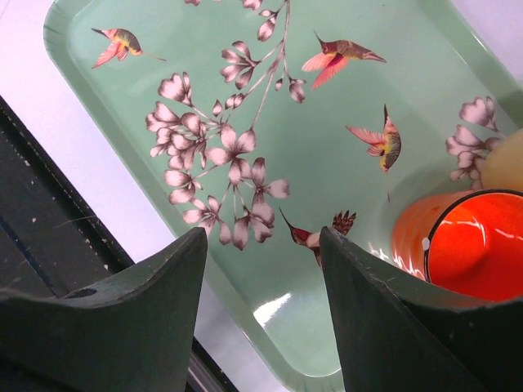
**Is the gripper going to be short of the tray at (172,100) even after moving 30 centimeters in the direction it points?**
no

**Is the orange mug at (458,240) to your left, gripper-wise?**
no

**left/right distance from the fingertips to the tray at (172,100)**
left by 3.4 inches

